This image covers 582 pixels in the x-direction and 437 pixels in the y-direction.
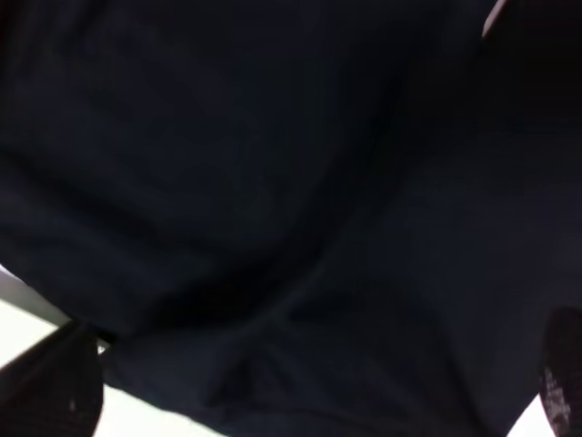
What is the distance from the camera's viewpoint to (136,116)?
0.929 feet

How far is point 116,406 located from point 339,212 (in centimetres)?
16.9

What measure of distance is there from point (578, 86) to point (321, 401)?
190mm

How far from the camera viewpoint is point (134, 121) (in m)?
0.284

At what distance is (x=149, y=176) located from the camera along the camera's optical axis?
0.289 meters

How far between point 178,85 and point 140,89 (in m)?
0.020

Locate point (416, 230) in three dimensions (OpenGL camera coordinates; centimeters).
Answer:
(6.3, -0.8, -27.7)

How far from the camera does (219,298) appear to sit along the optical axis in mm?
298

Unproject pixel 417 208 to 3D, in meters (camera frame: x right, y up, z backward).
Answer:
(0.063, 0.004, -0.275)

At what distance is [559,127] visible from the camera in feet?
0.851

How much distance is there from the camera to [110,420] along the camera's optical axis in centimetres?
31.9

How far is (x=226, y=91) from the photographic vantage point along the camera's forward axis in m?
0.276

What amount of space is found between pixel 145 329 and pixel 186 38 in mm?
156

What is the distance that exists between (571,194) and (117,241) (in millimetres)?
230

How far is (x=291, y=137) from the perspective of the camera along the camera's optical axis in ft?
0.908

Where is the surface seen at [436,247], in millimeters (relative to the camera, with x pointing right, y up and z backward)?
(73, -16, -277)

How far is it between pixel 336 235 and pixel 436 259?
0.167 ft

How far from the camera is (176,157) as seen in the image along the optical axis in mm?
285
